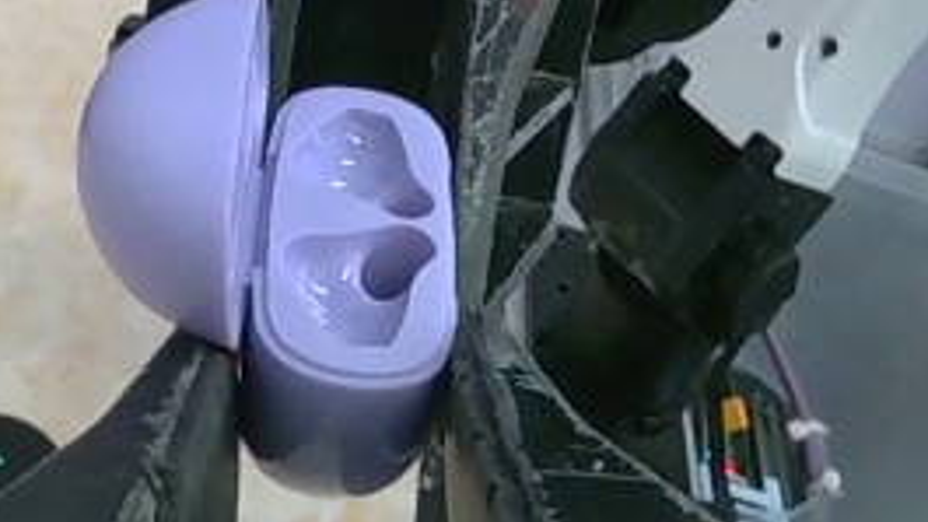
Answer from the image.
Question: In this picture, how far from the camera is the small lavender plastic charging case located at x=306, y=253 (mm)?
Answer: about 141 millimeters

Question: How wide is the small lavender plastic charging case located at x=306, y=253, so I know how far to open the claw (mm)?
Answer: about 47 millimeters

